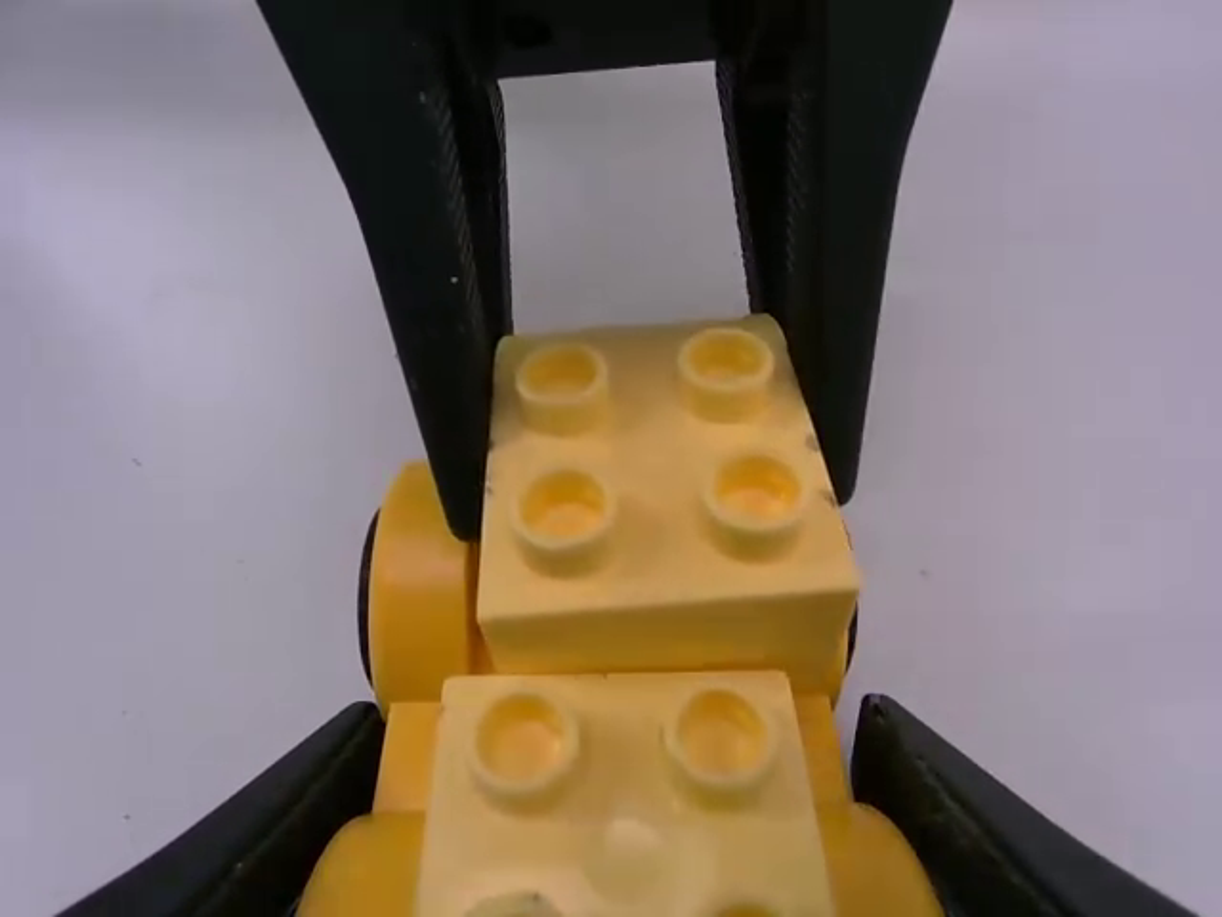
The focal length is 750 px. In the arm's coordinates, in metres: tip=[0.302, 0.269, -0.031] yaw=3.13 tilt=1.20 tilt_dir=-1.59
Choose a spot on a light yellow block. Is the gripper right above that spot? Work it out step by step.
Light yellow block: at (596, 793)
Where the gripper would land: (618, 741)
Gap right in the picture ≈ -0.002 m
Gap up in the picture ≈ -0.017 m
Picture right, in the arm's axes = (cos(yaw), sin(yaw)) = (cos(3.13), sin(3.13)) = (-1.000, 0.012)
Picture up, in the arm's axes = (-sin(yaw), cos(yaw)) = (-0.012, -1.000)
Move = gap right × picture right + gap up × picture up = -0.002 × (-1.000, 0.012) + (-0.017) × (-0.012, -1.000) = (0.002, 0.017) m
Goal = tip + move = (0.302, 0.269) + (0.002, 0.017) = (0.304, 0.286) m
Length of the move = √(0.002² + 0.017²) = 0.017 m
Lined up (within 0.02 m)? 0.017 < 0.02, so yes
